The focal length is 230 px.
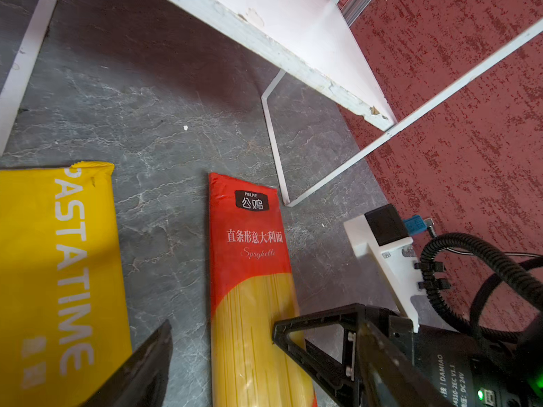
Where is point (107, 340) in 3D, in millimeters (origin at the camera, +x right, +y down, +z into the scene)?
(-101, 79, 141)

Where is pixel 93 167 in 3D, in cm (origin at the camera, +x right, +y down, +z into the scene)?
(-13.9, -2.6, 17.8)

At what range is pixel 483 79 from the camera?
1.528ft

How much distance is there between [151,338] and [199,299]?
130 millimetres

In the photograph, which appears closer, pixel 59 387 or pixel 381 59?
pixel 59 387

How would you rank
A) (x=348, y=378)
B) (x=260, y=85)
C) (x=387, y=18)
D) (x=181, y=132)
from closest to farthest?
1. (x=348, y=378)
2. (x=181, y=132)
3. (x=260, y=85)
4. (x=387, y=18)

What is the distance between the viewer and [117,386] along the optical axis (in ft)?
0.210

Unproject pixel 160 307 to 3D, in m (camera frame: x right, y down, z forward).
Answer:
(-0.089, 0.078, 0.185)

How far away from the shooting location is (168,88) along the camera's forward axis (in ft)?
0.949

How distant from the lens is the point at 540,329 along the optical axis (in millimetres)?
121

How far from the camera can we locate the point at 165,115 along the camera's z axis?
26.9 cm

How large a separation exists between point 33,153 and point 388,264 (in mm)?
285

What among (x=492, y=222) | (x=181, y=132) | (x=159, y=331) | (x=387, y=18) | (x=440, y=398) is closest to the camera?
(x=440, y=398)

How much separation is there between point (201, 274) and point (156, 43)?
293mm

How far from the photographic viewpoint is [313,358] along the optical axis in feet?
0.618

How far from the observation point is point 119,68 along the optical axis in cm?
25.8

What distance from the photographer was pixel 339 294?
0.319m

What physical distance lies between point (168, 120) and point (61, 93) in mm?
95

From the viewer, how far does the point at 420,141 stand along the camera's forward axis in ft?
1.807

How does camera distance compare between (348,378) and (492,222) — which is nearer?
(348,378)

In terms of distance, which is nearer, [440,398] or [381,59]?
[440,398]

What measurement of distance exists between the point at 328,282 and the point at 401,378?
25.8 centimetres

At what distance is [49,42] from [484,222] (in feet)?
2.388
